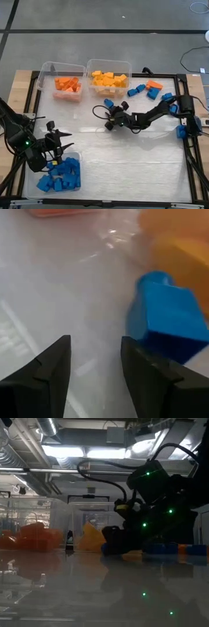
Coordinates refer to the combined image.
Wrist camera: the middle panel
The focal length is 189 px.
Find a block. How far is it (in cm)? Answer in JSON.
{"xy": [168, 322], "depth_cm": 9.0}
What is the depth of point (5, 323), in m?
0.120
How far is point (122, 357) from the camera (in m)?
0.105
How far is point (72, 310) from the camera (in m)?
0.133
